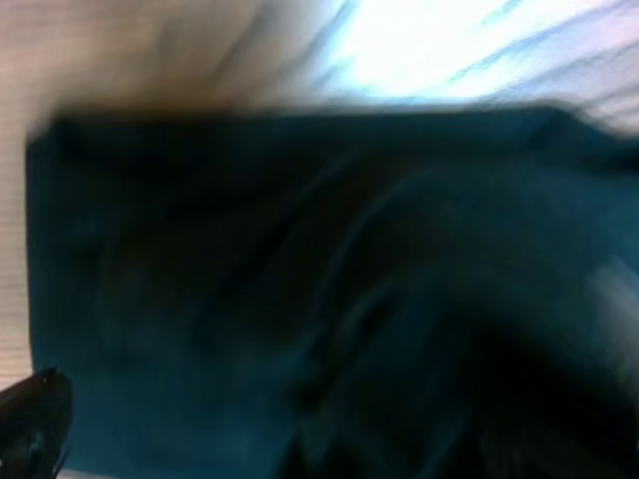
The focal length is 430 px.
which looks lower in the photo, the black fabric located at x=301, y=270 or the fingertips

the fingertips

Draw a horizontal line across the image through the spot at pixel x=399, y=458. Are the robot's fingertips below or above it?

above

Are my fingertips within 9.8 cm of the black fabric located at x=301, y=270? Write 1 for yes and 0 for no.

1

